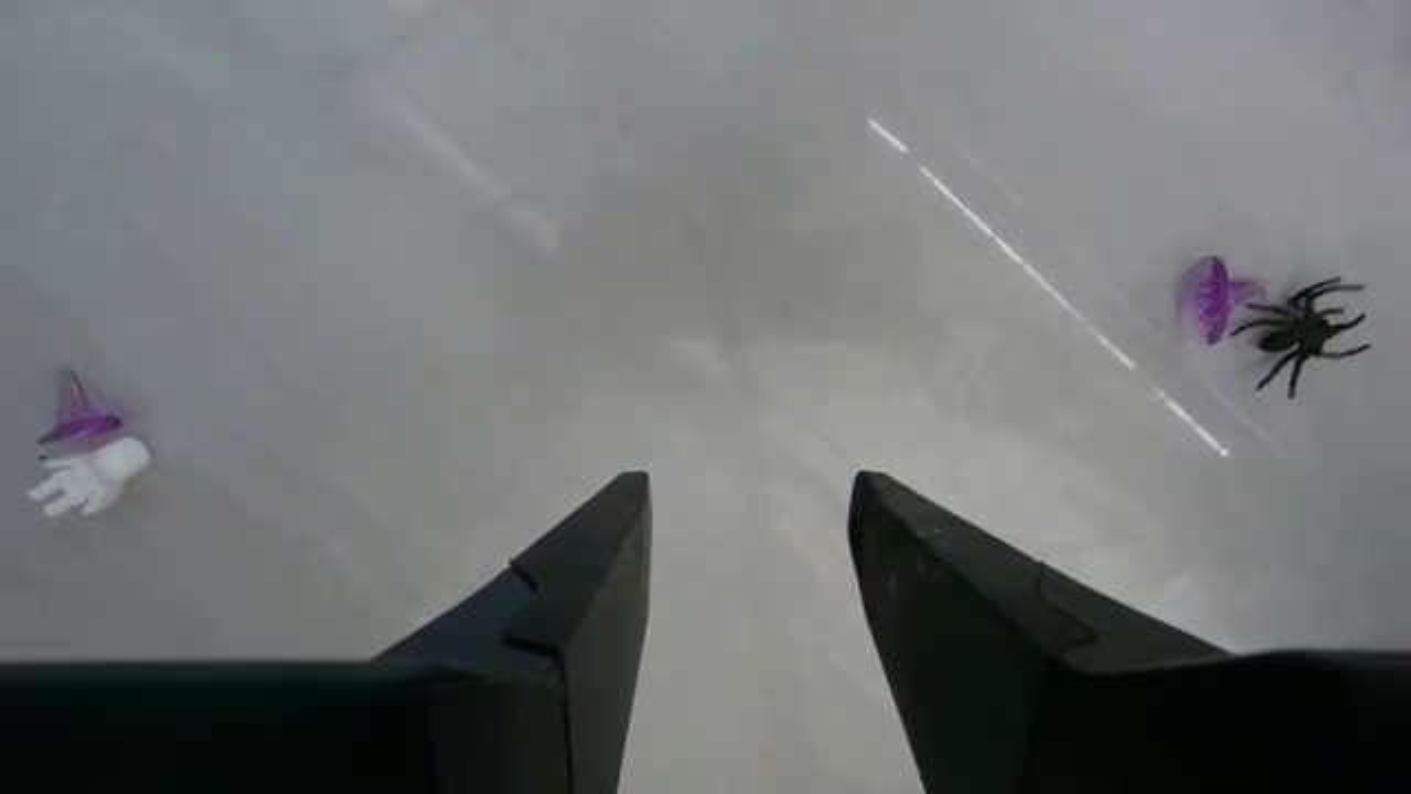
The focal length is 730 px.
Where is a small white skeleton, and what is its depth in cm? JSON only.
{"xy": [91, 475], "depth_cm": 21.2}
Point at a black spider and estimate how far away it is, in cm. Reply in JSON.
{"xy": [1301, 323], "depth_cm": 19.8}
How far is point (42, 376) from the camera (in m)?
0.21
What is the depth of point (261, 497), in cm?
22.3
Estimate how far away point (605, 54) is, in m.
0.18
